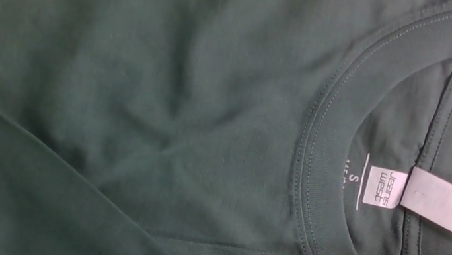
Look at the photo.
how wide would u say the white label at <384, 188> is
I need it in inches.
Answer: 0.8in.
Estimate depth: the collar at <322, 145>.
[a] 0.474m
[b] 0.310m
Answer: b
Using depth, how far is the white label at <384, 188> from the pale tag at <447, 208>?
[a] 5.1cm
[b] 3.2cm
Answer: b
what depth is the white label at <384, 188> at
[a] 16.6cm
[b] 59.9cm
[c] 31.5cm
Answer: c
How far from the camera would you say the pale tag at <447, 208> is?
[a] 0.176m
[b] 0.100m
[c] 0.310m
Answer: c
